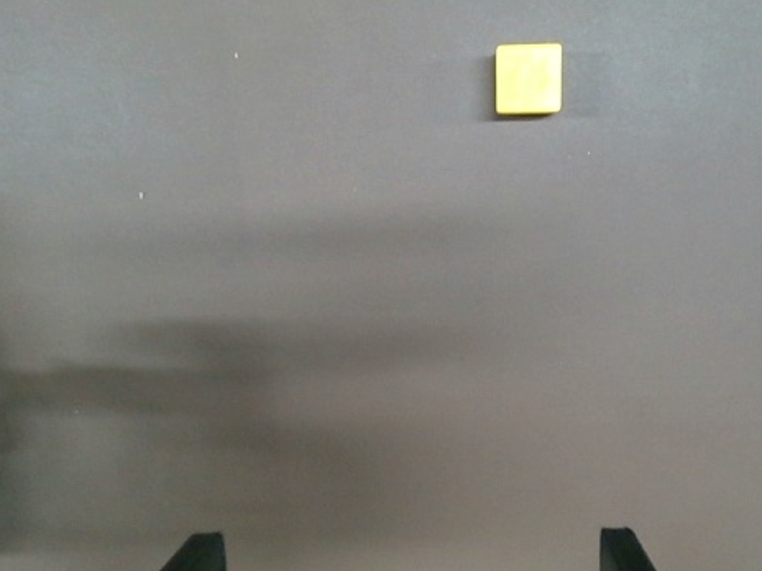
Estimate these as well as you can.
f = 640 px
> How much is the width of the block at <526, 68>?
Approx. 4.9 centimeters
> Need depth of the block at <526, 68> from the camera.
Approx. 48.2 centimeters
